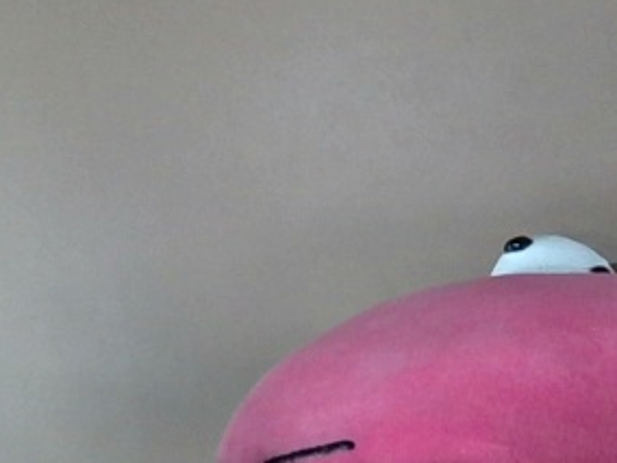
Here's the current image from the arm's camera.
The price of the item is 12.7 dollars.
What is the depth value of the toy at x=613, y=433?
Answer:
about 17.5 cm
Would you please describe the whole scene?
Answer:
A large, rounded pink object that looks like a plush toy fills the lower right, with a short dark line on its surface. Behind its top edge, part of a white rounded object with black spots peeks out. The rest of the view is a plain greyish-beige surface.
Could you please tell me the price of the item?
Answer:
The price of the item is 12.7 dollars.
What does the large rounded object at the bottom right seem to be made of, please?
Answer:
Soft, plush-like fabric
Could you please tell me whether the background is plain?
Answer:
Yes, it is plain.
